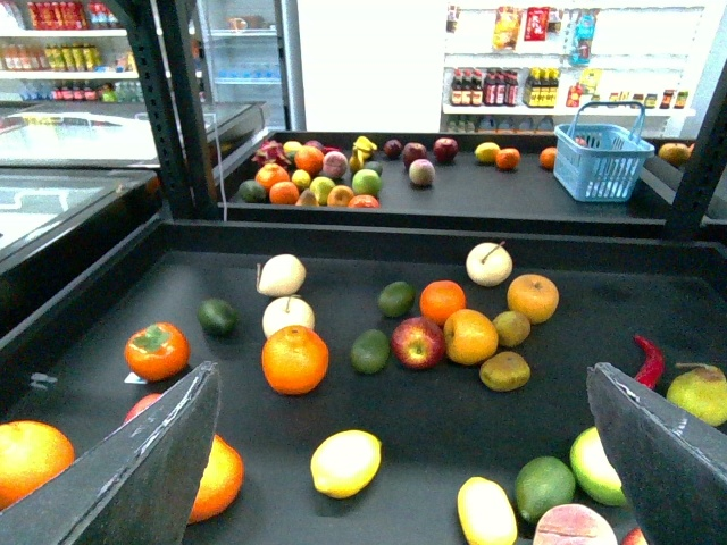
How far must the end effector travel sideways and vertically to aim directly at the lemon at (347, 460)? Answer in m.
left 0.027 m and down 0.354 m
What is the forward (approach-axis) distance from the jaw tips to the lemon at (347, 460)? Answer in m.
0.255 m
